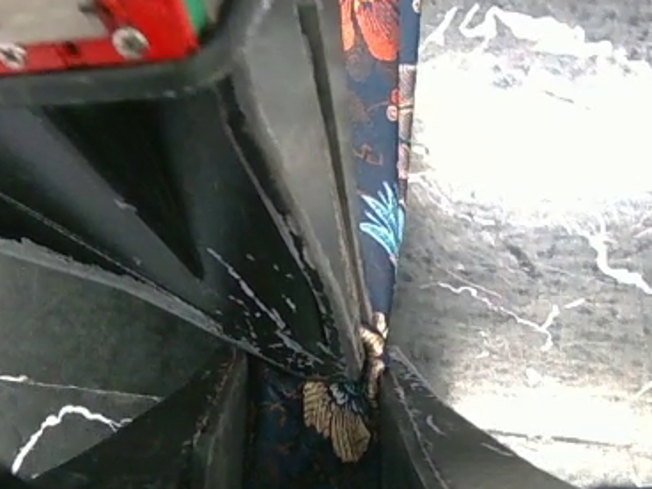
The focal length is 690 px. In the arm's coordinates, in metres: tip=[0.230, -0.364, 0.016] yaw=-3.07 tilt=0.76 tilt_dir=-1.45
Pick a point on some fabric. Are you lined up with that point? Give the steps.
Fabric: pixel (316, 454)
Where the gripper would land if it went straight down: (320, 358)
Gap right in the picture ≈ 0.000 m
Gap up in the picture ≈ -0.018 m
Picture right, in the arm's axes = (cos(yaw), sin(yaw)) = (cos(-3.07), sin(-3.07)) = (-0.997, -0.072)
Picture up, in the arm's axes = (-sin(yaw), cos(yaw)) = (0.072, -0.997)
Move = gap right · picture right + gap up · picture up = 0.000 · (-0.997, -0.072) + (-0.018) · (0.072, -0.997) = (-0.001, 0.018) m
Goal = tip + move = (0.230, -0.364) + (-0.001, 0.018) = (0.229, -0.346) m
Length of the move = √((-0.001)² + 0.018²) = 0.018 m
Lined up (within 0.02 m)? 0.018 < 0.02, so yes
